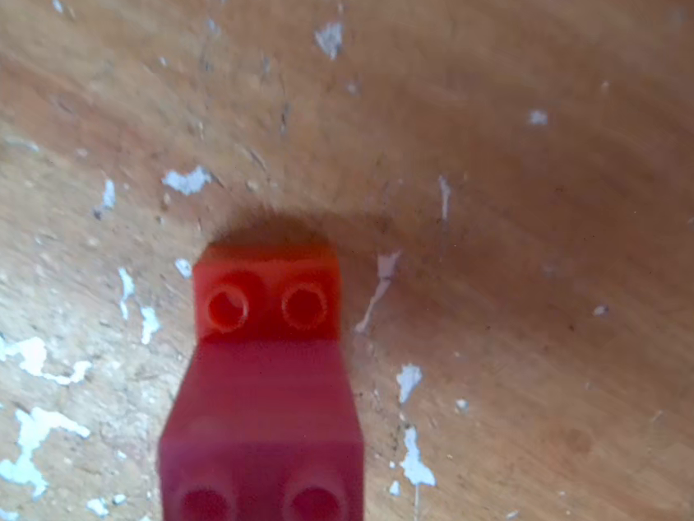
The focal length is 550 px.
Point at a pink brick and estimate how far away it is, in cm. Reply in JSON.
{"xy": [261, 467], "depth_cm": 8.2}
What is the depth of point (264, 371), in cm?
10.4
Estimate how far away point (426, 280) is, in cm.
13.6
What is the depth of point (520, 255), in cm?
13.4
